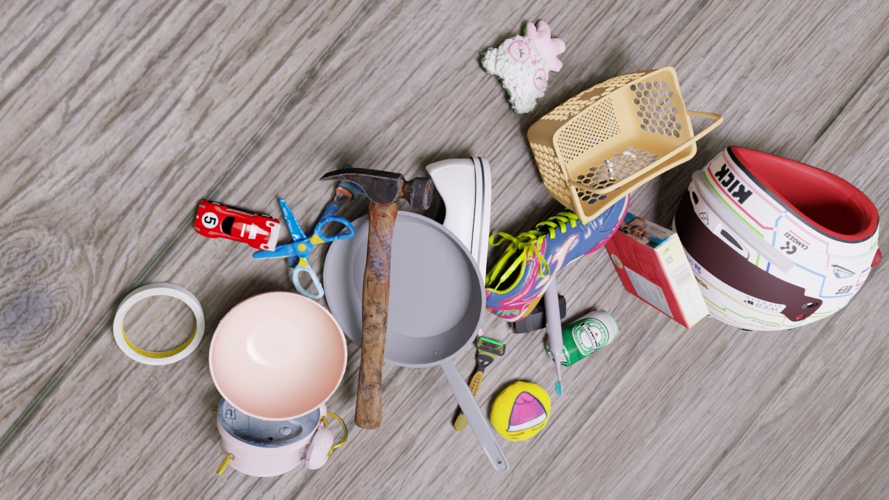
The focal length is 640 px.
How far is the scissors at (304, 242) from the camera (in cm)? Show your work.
Edge pixels: (335, 205), (294, 287)
True size across the view ≈ 10.6 cm
Size in pixels = √((335 - 294)² + (287 - 205)²) = 92 px
Distance = focal length · true size / size in pixels = 640 · 10.6 / 92 = 73.7 cm
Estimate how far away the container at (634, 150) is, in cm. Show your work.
Edge pixels: (568, 208), (721, 114)
True size across the view ≈ 21.7 cm
Size in pixels = √((721 - 568)² + (208 - 114)²) = 180 px
Distance = focal length · true size / size in pixels = 640 · 21.7 / 180 = 77.2 cm
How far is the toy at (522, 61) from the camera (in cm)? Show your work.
Edge pixels: (502, 87), (564, 42)
True size across the view ≈ 9.4 cm
Size in pixels = √((564 - 502)² + (87 - 42)²) = 77 px
Distance = focal length · true size / size in pixels = 640 · 9.4 / 77 = 78.1 cm
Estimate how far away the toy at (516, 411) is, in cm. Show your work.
Edge pixels: (490, 411), (550, 411)
True size across the view ≈ 8.9 cm
Size in pixels = 550 - 490 = 60 px
Distance = focal length · true size / size in pixels = 640 · 8.9 / 60 = 94.9 cm
